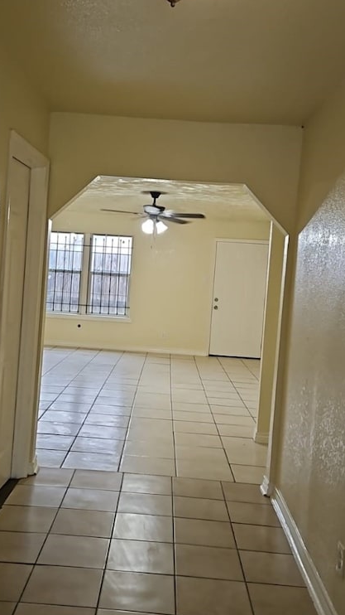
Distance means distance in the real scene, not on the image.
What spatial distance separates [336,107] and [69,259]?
7.49 m

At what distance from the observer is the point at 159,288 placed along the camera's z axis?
10012 millimetres

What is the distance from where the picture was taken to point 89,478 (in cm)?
399

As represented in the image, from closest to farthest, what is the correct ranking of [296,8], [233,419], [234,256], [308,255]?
[296,8]
[308,255]
[233,419]
[234,256]

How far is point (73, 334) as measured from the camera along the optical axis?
10.1m

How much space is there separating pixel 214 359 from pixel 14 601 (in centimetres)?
741

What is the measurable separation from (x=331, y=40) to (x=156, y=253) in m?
7.61

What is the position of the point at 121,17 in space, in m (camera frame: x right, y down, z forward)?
(-0.20, -1.11, 2.33)

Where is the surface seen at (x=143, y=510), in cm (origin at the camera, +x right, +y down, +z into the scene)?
(-17, 116, 357)

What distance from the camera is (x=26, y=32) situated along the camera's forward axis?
8.33ft

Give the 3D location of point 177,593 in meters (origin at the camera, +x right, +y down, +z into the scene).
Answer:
(0.02, 1.24, 2.72)

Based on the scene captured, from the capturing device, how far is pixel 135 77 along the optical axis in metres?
3.03

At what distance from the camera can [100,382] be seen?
723 cm

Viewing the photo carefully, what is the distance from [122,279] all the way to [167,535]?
277 inches

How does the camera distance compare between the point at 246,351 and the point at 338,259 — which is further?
the point at 246,351

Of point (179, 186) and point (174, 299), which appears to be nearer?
point (179, 186)

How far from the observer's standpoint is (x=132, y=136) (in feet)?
12.6

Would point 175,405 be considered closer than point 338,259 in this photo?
No

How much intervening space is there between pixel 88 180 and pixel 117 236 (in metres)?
6.18

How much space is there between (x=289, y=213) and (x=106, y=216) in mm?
6359

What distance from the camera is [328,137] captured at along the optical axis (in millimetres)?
3157

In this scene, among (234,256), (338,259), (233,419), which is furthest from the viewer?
(234,256)

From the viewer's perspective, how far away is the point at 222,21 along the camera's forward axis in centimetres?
229
